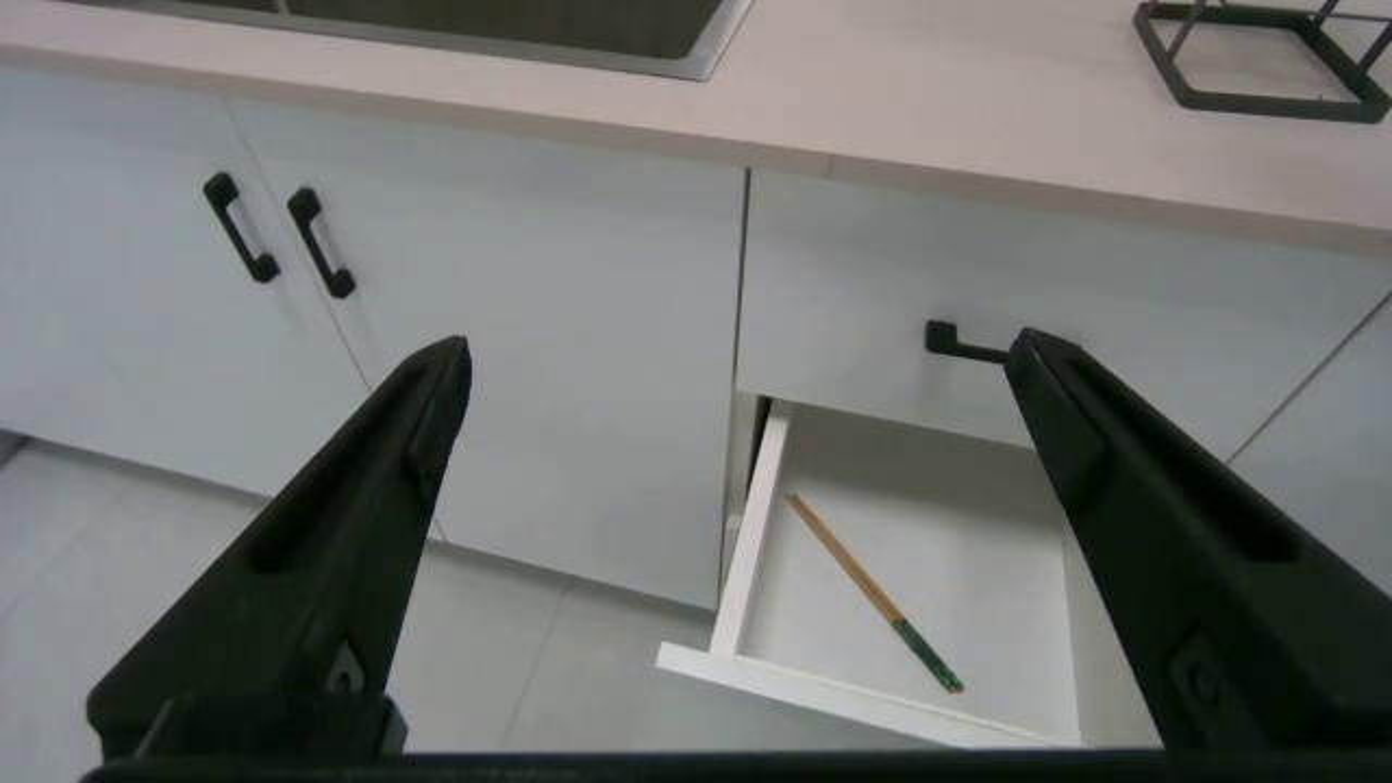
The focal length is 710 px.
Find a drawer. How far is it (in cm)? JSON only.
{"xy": [1210, 316], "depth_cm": 42.8}
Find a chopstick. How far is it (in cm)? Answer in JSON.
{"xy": [823, 533], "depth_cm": 71.1}
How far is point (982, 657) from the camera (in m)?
0.633
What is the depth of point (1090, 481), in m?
0.105
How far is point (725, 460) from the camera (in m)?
0.651
